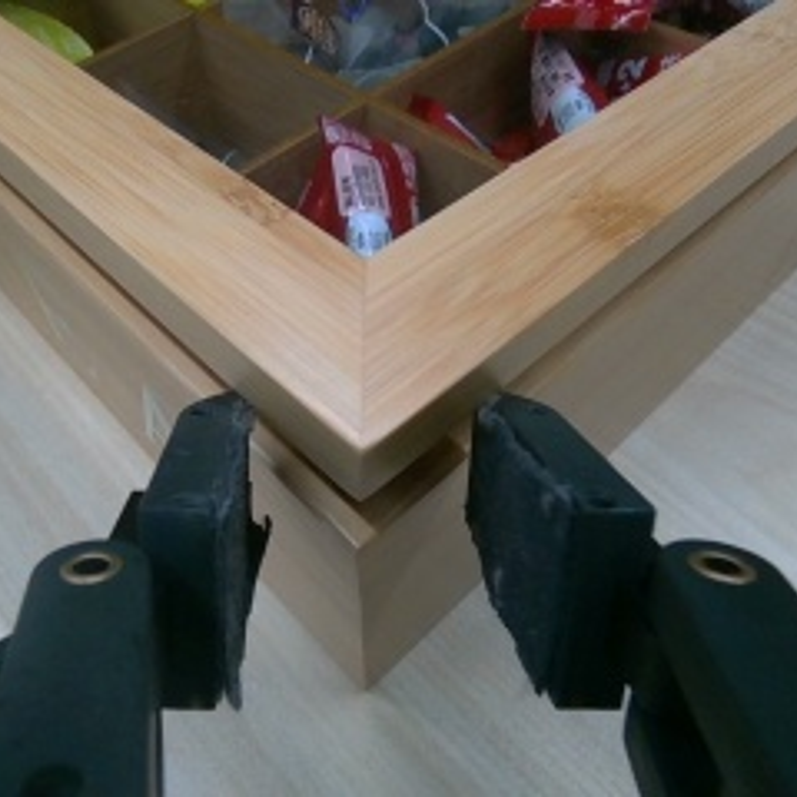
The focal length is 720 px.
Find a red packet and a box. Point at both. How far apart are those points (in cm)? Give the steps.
Red packet: pixel (360, 194), depth ≈ 13.9 cm
Box: pixel (596, 257), depth ≈ 9.5 cm
Gap across the image ≈ 3.4 cm
Depth gap = 13.9 - 9.5 = 4.4 cm
Total distance = √(gap across the image² + depth gap²) = √(3.4² + 4.4²) = 5.6 cm
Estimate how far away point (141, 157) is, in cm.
11.9
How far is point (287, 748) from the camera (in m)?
0.15
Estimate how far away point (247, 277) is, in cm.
9.6
